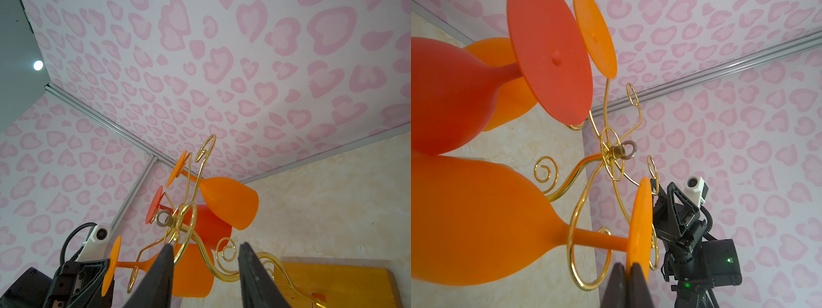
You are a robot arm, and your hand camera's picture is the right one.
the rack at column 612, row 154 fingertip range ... 14cm
